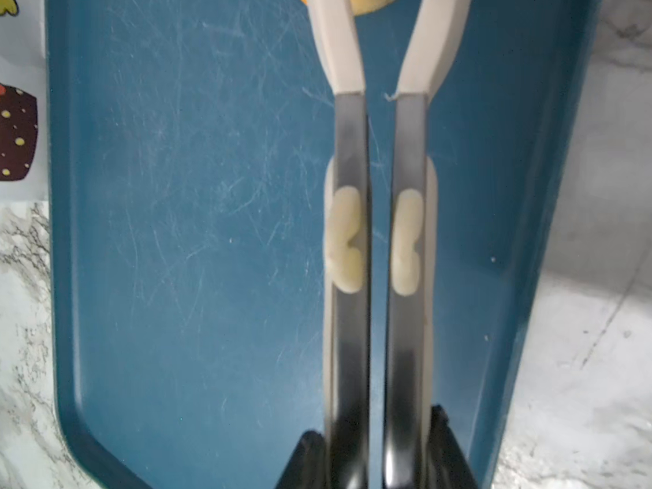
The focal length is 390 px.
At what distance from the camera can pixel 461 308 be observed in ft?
0.43

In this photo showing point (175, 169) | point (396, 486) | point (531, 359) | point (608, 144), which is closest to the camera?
point (396, 486)

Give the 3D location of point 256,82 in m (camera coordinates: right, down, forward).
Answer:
(-0.028, -0.064, 0.166)

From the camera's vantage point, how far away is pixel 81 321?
0.27 meters

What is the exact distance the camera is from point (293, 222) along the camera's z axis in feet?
0.55

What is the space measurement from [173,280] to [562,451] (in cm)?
18.8

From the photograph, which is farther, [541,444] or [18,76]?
[18,76]

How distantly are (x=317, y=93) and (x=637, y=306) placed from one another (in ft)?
0.42

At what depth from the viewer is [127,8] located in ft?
0.67

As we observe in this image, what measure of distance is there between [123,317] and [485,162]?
220 millimetres

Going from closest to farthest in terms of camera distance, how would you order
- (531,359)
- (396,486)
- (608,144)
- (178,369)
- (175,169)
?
(396,486) → (608,144) → (531,359) → (175,169) → (178,369)

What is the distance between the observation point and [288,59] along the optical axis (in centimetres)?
15.6

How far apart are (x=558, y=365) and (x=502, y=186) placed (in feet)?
0.19

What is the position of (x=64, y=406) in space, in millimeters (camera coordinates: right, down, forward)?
(-174, 102, 288)

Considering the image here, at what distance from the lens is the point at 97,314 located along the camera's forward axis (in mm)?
260

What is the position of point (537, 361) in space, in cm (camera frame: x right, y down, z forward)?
(7.2, 3.7, 12.5)

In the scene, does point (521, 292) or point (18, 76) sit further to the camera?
point (18, 76)

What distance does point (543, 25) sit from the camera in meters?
0.11

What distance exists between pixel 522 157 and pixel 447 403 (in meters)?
0.09

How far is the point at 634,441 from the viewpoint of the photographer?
112mm

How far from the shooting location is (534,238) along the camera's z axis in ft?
0.38

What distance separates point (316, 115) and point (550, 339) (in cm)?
11.4

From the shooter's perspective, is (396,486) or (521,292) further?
(521,292)
